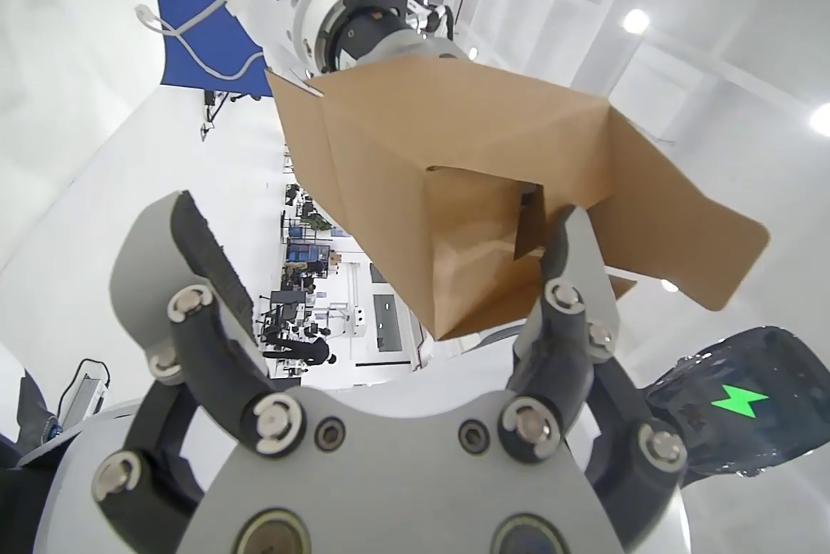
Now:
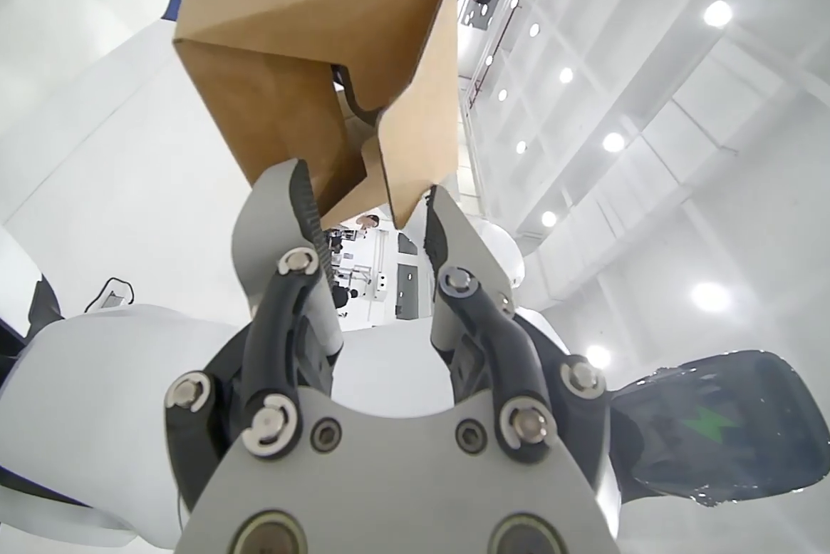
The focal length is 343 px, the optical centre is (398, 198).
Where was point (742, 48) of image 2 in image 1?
[662, 49]
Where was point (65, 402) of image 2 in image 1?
hidden
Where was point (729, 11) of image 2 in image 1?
[645, 17]
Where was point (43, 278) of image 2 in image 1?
[26, 373]
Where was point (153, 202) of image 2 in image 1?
hidden
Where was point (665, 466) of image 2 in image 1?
[706, 448]
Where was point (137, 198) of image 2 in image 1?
[101, 268]
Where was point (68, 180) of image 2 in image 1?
[27, 260]
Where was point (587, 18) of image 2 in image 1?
[519, 38]
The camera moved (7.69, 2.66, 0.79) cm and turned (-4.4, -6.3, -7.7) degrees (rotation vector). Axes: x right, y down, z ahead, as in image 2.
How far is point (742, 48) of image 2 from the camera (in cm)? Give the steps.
Same point in image 1: (662, 49)
Lens distortion: too large to triangulate
Depth by eye ≈ 378.5 cm
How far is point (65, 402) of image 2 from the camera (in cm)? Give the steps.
Same point in image 1: hidden, so can't triangulate
Depth by eye ≈ 29.6 cm
